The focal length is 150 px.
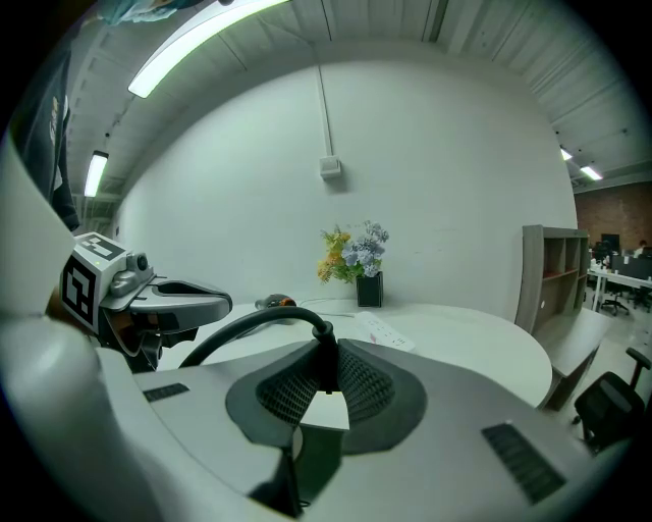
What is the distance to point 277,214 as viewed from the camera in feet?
2.353

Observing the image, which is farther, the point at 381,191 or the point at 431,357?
the point at 381,191

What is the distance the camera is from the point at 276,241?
28.81 inches

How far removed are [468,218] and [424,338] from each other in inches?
23.76

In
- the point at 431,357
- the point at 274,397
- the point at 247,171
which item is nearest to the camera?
the point at 274,397

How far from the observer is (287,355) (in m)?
0.083

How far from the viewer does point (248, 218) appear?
75.1 centimetres

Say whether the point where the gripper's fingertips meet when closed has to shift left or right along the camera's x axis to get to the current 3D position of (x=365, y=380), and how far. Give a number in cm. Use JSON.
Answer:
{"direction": "right", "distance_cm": 2.6}

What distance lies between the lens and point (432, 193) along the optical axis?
57.4 centimetres

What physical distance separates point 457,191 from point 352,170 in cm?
49.7

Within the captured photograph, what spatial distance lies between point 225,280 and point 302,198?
66.0 cm

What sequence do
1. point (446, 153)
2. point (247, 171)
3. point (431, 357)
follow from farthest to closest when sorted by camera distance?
point (247, 171)
point (446, 153)
point (431, 357)

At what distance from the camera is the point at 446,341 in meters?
0.292

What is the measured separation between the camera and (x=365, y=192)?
0.633 m

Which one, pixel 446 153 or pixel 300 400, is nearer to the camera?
pixel 300 400

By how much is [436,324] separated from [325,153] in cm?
81.1

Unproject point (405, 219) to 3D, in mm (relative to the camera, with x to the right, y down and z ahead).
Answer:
(337, -178, 612)

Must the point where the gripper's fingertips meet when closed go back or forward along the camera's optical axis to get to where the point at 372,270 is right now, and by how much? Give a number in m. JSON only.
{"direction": "forward", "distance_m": 0.319}

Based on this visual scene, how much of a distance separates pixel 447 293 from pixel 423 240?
0.276m

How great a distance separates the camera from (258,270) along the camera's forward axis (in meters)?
0.770

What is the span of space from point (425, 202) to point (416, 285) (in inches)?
14.64

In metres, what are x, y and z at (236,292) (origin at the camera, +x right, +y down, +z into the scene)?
(-0.532, 0.183, 0.816)

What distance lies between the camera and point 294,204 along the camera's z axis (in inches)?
27.39

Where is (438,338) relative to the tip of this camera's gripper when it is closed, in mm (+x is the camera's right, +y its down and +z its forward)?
(279, 139, 201)

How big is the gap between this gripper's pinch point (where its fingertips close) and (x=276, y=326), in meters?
0.450

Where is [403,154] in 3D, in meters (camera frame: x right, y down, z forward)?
(0.345, -0.484, 0.577)
